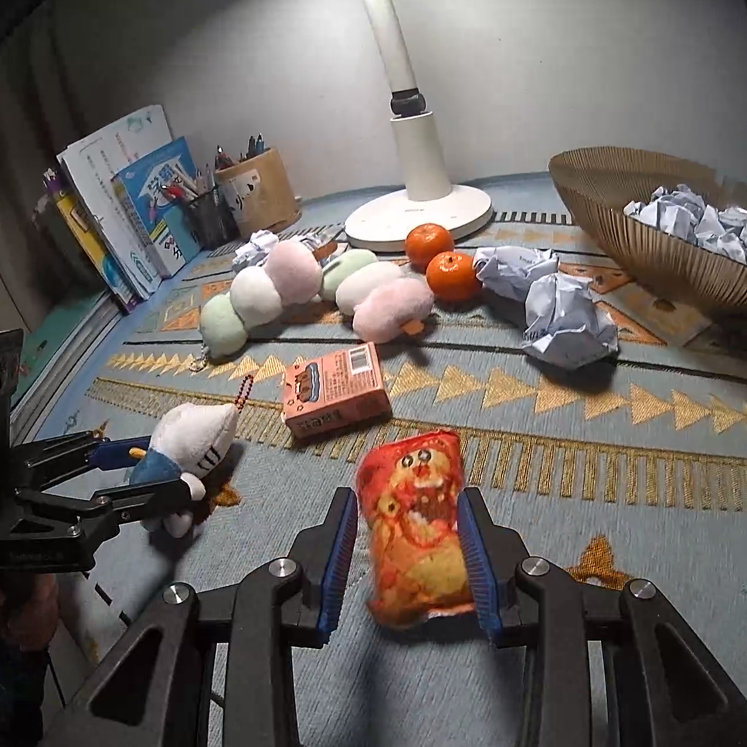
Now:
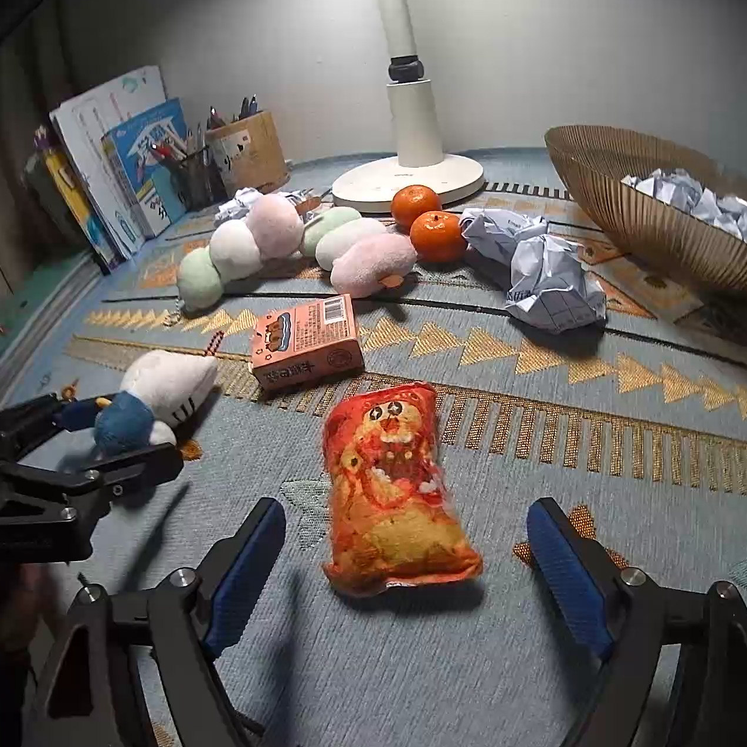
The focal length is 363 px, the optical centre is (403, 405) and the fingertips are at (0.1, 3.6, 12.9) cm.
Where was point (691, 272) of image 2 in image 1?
[697, 296]
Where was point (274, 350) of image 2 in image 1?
[305, 401]
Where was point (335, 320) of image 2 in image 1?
[362, 370]
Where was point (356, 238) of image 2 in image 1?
[375, 284]
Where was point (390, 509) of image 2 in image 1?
[429, 548]
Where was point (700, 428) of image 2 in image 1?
[711, 451]
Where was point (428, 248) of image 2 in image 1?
[444, 290]
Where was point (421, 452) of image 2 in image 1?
[452, 494]
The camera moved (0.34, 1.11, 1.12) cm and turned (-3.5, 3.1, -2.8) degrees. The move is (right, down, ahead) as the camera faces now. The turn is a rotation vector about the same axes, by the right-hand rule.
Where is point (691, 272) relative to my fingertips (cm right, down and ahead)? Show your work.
Match in image 1: (697, 296)
Lens distortion: too large to triangulate
Depth ≈ 15.2 cm
Right of the camera ≈ 16.9 cm
Down from the camera ≈ -7.8 cm
Offset = (right, down, depth) - fingertips = (16.9, -7.8, 15.2) - (0.1, 3.6, 12.9) = (16.8, -11.4, 2.3) cm
Between the fingers? no
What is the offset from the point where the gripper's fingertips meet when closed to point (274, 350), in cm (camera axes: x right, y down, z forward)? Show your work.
Match in image 1: (305, 401)
Lens distortion: too large to triangulate
Depth ≈ 17.2 cm
Right of the camera ≈ -6.5 cm
Down from the camera ≈ -2.7 cm
Offset = (right, down, depth) - fingertips = (-6.5, -2.7, 17.2) - (0.1, 3.6, 12.9) = (-6.6, -6.3, 4.3) cm
Between the fingers? no
